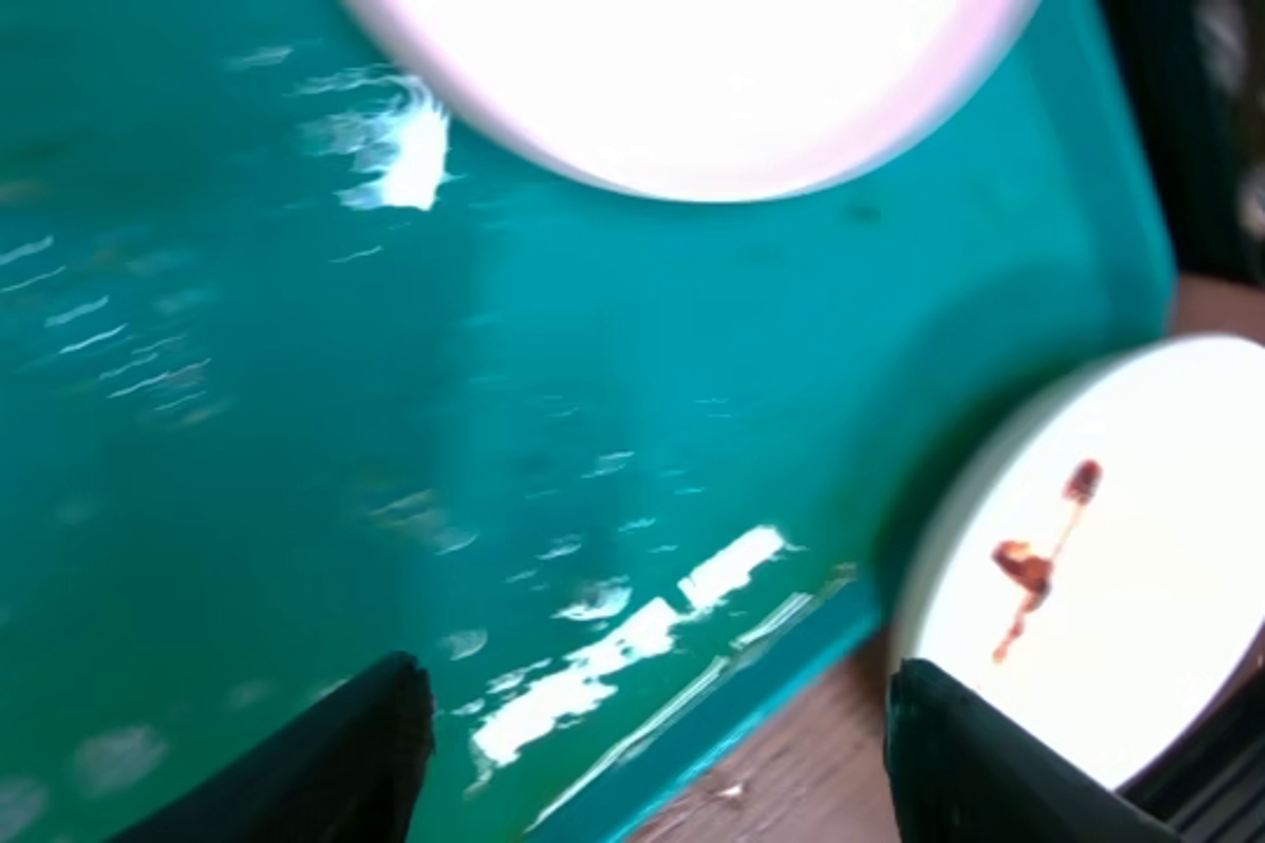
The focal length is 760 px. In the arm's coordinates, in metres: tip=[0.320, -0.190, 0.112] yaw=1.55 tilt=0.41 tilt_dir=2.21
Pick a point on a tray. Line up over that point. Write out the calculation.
Tray: pixel (539, 432)
Where the gripper would land: (511, 463)
Error right in the image ≈ 0.008 m
Error up in the image ≈ 0.008 m
Image right, in the arm's axes = (cos(yaw), sin(yaw)) = (cos(1.55), sin(1.55)) = (0.021, 1.000)
Image up, in the arm's axes = (-sin(yaw), cos(yaw)) = (-1.000, 0.021)
Move = error right · image right + error up · image up = 0.008 · (0.021, 1.000) + 0.008 · (-1.000, 0.021) = (-0.008, 0.008) m
Goal = tip + move = (0.320, -0.190) + (-0.008, 0.008) = (0.312, -0.182) m
Length of the move = √((-0.008)² + 0.008²) = 0.011 m
Lined up before moving (within 0.02 m)? 0.011 < 0.02, so yes
